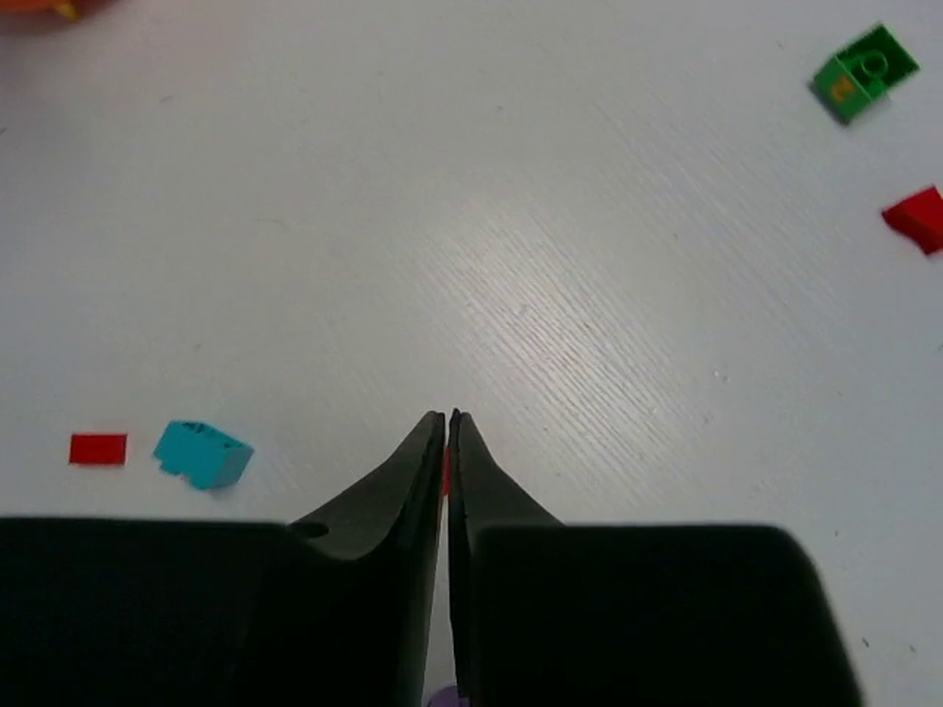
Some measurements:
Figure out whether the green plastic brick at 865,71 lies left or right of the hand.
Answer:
Right
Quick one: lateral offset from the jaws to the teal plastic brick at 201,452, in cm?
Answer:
Left by 12.0 centimeters
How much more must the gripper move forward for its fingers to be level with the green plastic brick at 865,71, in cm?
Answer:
Around 21.9 centimeters
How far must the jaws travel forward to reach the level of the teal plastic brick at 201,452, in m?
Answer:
Around 0.053 meters
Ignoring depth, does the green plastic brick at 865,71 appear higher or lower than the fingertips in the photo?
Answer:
Higher
